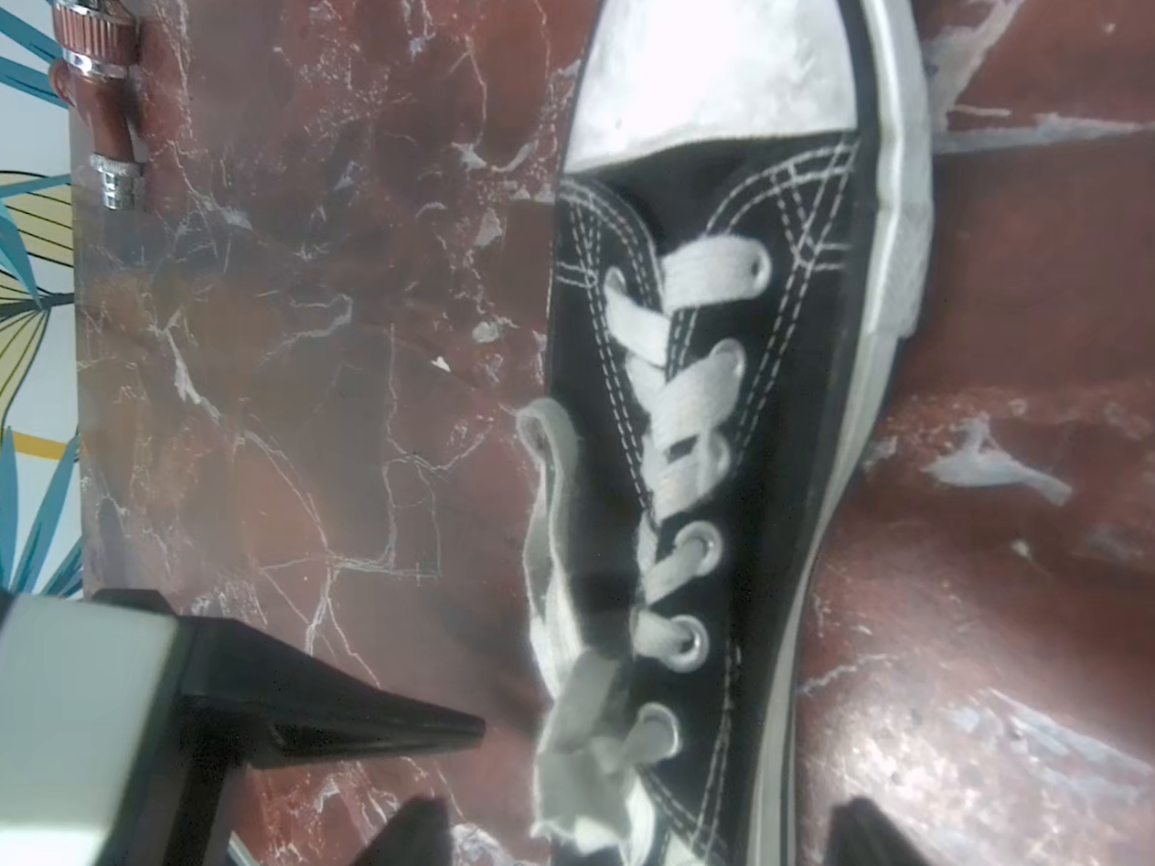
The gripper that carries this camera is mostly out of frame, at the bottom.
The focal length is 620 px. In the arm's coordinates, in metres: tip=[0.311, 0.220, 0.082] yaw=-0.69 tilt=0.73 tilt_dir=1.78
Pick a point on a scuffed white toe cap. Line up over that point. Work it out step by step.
Scuffed white toe cap: pixel (717, 56)
Going straight down, the gripper lands at: (721, 754)
Offset right in the image ~ 0.000 m
Offset up in the image ~ 0.121 m
Image right, in the arm's axes = (cos(yaw), sin(yaw)) = (cos(-0.69), sin(-0.69)) = (0.771, -0.637)
Image up, in the arm's axes = (-sin(yaw), cos(yaw)) = (0.637, 0.771)
Move = offset right * image right + offset up * image up = 0.000 * (0.771, -0.637) + 0.121 * (0.637, 0.771) = (0.077, 0.093) m
Goal = tip + move = (0.311, 0.220) + (0.077, 0.093) = (0.388, 0.313) m
Length of the move = sqrt(0.077**2 + 0.093**2) = 0.121 m
Lined up to begin with (within 0.02 m)? 0.121 >= 0.02, so no
